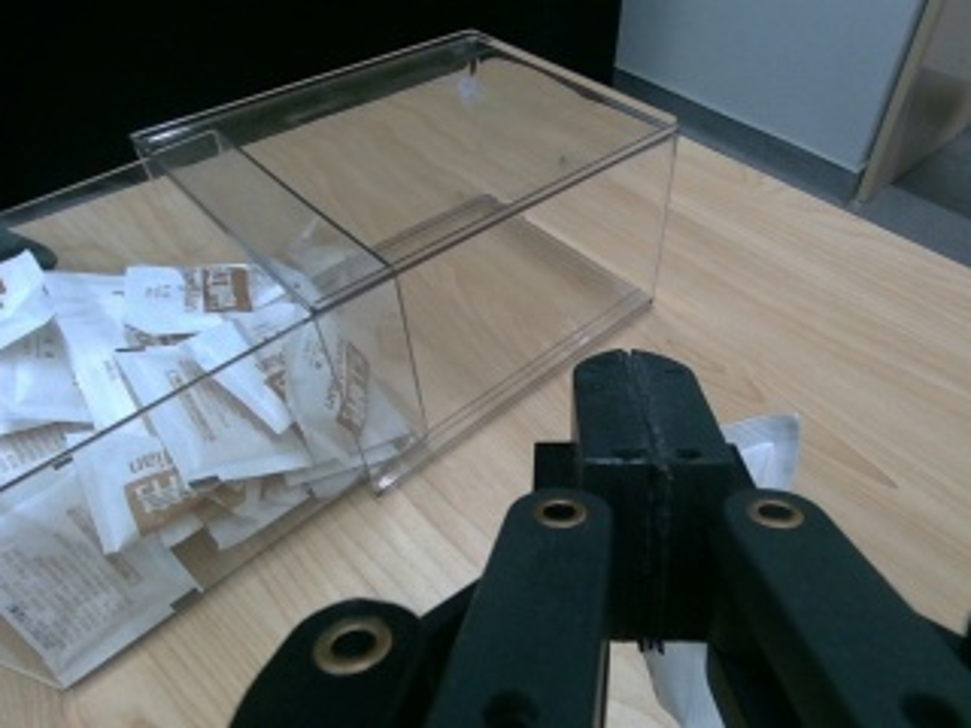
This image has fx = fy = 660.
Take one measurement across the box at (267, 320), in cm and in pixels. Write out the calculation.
Physical span ≈ 18.0 cm
Edge pixels: (150, 131), (370, 488)
Span in pixels = √((370 − 150)² + (488 − 131)²) = 419 px
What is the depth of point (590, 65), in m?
1.485
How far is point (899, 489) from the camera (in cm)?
29.6
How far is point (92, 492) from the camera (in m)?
0.195
